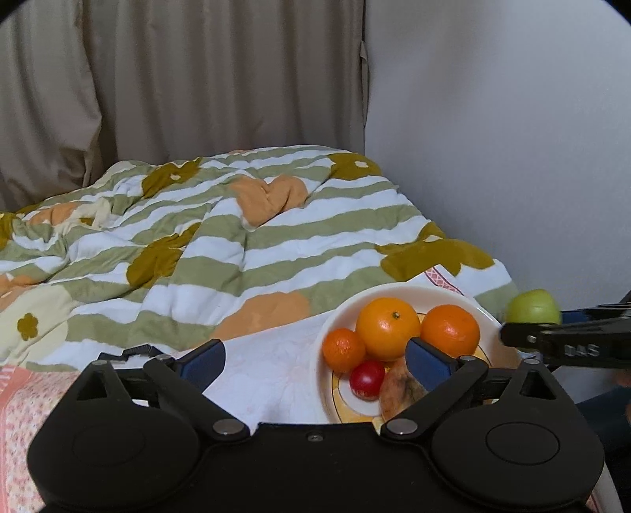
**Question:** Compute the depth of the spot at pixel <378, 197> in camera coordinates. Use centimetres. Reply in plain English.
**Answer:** From the lens, the spot at pixel <378, 197> is about 80.3 centimetres away.

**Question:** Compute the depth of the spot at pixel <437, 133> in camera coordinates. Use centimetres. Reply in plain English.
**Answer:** From the lens, the spot at pixel <437, 133> is about 80.4 centimetres away.

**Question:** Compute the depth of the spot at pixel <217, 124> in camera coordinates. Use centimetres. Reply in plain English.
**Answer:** From the lens, the spot at pixel <217, 124> is about 108.5 centimetres away.

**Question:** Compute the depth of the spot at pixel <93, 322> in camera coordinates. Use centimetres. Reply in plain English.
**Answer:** From the lens, the spot at pixel <93, 322> is about 47.0 centimetres away.

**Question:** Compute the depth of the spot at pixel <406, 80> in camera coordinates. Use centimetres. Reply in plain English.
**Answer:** From the lens, the spot at pixel <406, 80> is about 83.1 centimetres away.

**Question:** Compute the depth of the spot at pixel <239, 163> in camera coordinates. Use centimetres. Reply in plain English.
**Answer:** From the lens, the spot at pixel <239, 163> is about 98.2 centimetres away.

